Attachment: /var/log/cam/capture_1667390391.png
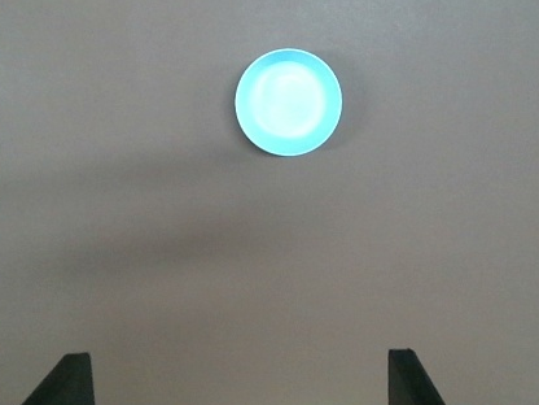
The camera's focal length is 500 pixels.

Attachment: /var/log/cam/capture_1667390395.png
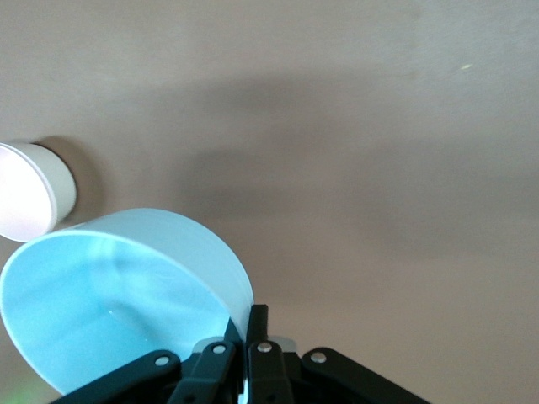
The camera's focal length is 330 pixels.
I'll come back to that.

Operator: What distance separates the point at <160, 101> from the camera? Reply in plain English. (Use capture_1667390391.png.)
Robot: In camera coordinates, the point at <160, 101> has a depth of 60.2 centimeters.
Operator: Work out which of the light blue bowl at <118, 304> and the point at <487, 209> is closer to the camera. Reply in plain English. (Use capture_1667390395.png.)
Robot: The nearer to the camera, of the light blue bowl at <118, 304> and the point at <487, 209>, is the light blue bowl at <118, 304>.
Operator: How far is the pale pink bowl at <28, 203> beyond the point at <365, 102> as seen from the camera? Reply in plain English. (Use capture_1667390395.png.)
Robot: Behind the point at <365, 102>, at a greater camera distance, sits the pale pink bowl at <28, 203>, by 9.0 centimeters.
